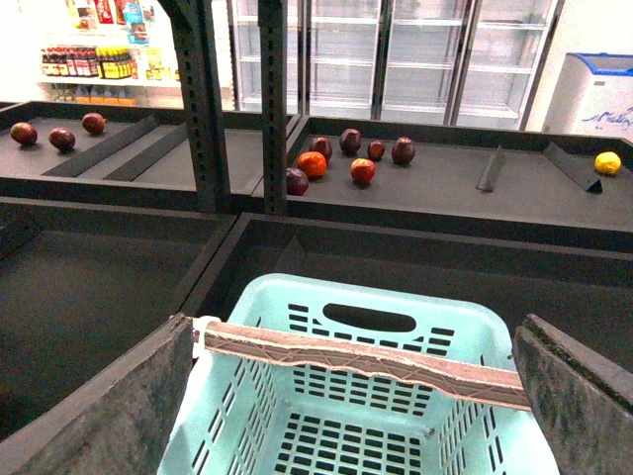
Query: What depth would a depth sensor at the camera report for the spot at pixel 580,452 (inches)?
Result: From the look of it, the spot at pixel 580,452 is 3.1 inches from the camera.
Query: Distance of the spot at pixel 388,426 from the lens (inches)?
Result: The spot at pixel 388,426 sits 20.2 inches from the camera.
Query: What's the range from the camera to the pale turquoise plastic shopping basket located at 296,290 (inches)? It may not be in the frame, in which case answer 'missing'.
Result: The distance from the camera to the pale turquoise plastic shopping basket located at 296,290 is 18.6 inches.
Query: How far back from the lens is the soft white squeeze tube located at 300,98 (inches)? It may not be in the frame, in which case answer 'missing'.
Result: missing
